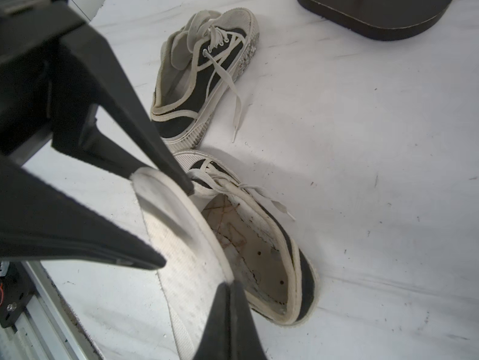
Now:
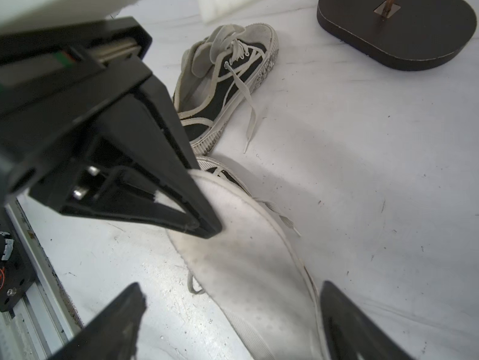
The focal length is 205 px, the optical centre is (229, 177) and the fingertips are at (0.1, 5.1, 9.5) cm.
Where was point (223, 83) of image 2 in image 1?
[203, 72]
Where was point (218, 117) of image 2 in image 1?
[203, 108]
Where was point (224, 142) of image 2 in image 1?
[212, 134]
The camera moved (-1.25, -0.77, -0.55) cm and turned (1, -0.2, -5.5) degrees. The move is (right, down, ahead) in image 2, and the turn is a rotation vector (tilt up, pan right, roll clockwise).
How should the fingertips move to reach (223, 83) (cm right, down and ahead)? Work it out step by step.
Match in image 1: (203, 72)
Lens distortion: small
Without the rotation = (203, 72) rotated by (-1, 0.2, 5.5) degrees = (214, 75)
Disparity in x = 214 - 223 = -9 px, too small to triangulate
Depth: about 27.9 cm
Right of the camera: about -0.8 cm
Down from the camera: about -12.0 cm
From the fingertips = (right, down, depth) - fingertips = (-0.8, -12.0, 27.9) - (0.1, 5.1, 9.5) = (-0.9, -17.1, 18.4) cm
Between the fingers? no
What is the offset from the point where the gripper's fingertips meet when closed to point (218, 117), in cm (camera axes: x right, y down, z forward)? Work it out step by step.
Match in image 1: (203, 108)
Lens distortion: small
Without the rotation = (203, 108) rotated by (-1, 0.2, 5.5) degrees = (210, 110)
Disparity in x = 210 - 218 = -8 px, too small to triangulate
Depth: about 30.2 cm
Right of the camera: about -1.6 cm
Down from the camera: about -8.2 cm
From the fingertips = (right, down, depth) - fingertips = (-1.6, -8.2, 30.2) - (0.1, 5.1, 9.5) = (-1.7, -13.3, 20.7) cm
Between the fingers? no
